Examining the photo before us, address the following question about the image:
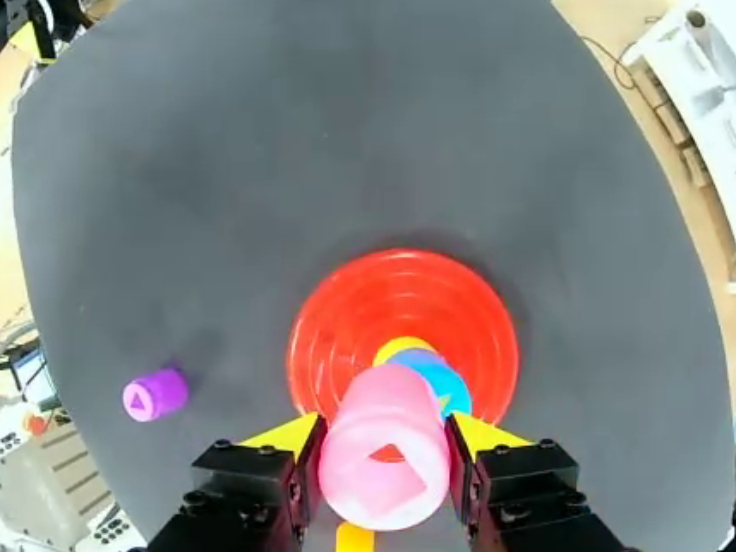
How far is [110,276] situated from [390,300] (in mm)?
258

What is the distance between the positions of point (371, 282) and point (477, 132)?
0.156 metres

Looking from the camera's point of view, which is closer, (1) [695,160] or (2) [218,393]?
(2) [218,393]

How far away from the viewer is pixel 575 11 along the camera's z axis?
42.07 inches

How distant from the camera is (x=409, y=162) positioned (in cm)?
27.8

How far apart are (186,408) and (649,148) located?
0.509m

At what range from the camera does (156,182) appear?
281 mm

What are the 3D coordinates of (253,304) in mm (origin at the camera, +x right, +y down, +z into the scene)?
(-90, 21, 273)

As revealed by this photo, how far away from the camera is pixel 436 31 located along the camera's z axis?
286mm

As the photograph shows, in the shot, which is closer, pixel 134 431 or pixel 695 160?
pixel 134 431

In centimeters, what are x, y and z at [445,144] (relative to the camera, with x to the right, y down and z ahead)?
(6.1, -10.8, 27.8)

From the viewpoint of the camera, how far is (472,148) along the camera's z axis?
27.8 centimetres

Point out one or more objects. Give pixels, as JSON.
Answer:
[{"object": "pink cylinder", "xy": [381, 470]}]

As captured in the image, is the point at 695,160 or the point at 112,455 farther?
the point at 695,160

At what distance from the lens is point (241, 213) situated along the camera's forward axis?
278mm

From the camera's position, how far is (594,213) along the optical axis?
0.272 meters

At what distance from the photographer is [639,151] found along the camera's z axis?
0.275m

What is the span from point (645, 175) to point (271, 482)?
0.389 metres
